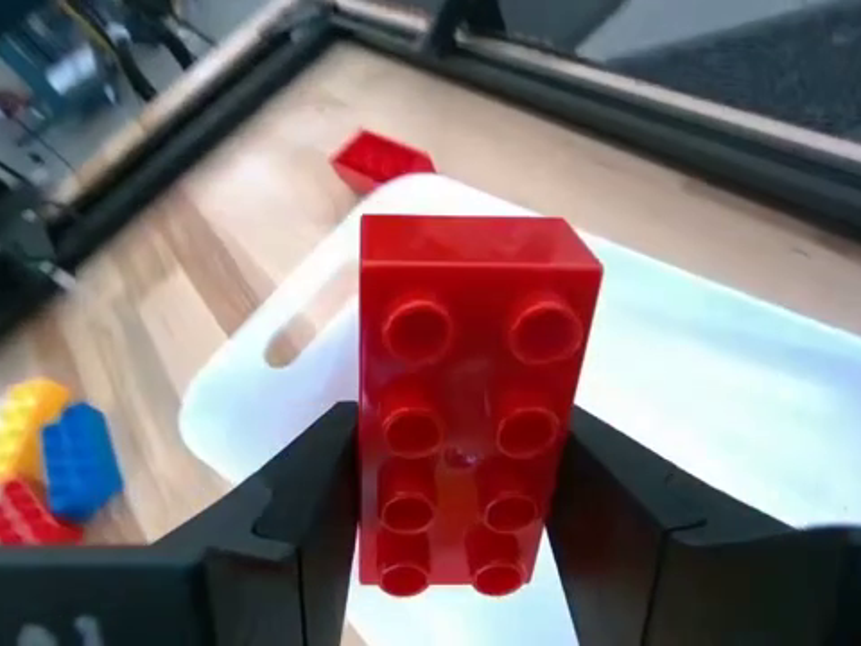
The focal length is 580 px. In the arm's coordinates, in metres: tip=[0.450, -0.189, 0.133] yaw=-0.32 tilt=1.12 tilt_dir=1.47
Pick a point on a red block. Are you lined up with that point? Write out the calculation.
Red block: pixel (476, 359)
Where the gripper would land, going straight down: (575, 610)
Gap right in the image ≈ 0.015 m, ignoring height (the point only appears left of the landing spot because of the viewpoint)
Gap up in the image ≈ -0.009 m, ignoring height (the point only appears above the landing spot because of the viewpoint)
Image right, in the arm's axes = (cos(yaw), sin(yaw)) = (cos(-0.32), sin(-0.32)) = (0.949, -0.315)
Image up, in the arm's axes = (-sin(yaw), cos(yaw)) = (0.315, 0.949)
Move = gap right * image right + gap up * image up = 0.015 * (0.949, -0.315) + (-0.009) * (0.315, 0.949) = (0.011, -0.013) m
Goal = tip + move = (0.450, -0.189) + (0.011, -0.013) = (0.461, -0.202) m
Length of the move = sqrt(0.011^2 + (-0.013)^2) = 0.017 m
Lined up (within 0.02 m)? 0.017 < 0.02, so yes
